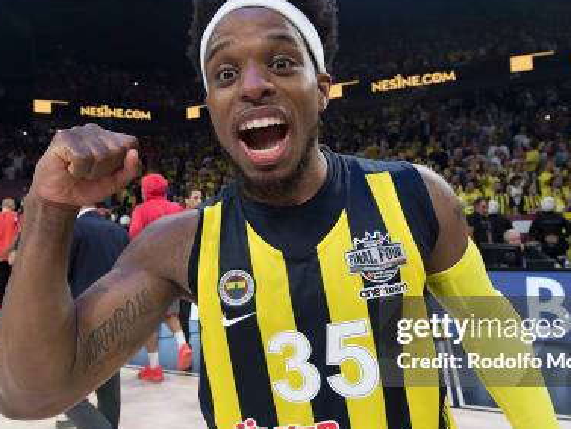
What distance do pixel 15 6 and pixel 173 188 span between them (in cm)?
876

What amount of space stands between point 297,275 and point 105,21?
23986 millimetres

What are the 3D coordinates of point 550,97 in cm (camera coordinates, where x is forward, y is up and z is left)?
(1564, 336, -768)

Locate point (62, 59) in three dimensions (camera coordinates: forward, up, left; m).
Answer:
(23.85, 6.65, 9.62)

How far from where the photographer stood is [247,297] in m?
1.21

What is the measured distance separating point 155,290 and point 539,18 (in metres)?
20.9

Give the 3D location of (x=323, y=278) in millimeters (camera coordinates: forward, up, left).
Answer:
(1201, -143, -85)

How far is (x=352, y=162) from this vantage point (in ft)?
4.64

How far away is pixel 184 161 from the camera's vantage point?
21677mm

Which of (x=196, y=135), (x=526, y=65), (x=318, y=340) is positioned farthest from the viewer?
(x=196, y=135)

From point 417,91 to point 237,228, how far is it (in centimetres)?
1649

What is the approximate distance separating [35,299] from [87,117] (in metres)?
21.6

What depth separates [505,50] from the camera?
59.3 ft

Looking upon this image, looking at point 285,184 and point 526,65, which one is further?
point 526,65

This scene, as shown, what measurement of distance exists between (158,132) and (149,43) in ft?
14.2

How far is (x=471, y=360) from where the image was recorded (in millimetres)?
1322

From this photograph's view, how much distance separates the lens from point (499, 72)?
15.7 m

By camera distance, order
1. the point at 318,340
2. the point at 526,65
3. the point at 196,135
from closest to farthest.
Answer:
the point at 318,340 → the point at 526,65 → the point at 196,135

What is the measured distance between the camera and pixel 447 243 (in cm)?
129

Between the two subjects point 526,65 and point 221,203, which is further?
point 526,65

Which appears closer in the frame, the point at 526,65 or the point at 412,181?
the point at 412,181

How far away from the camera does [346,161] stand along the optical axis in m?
1.42

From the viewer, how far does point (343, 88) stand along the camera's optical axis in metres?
17.5
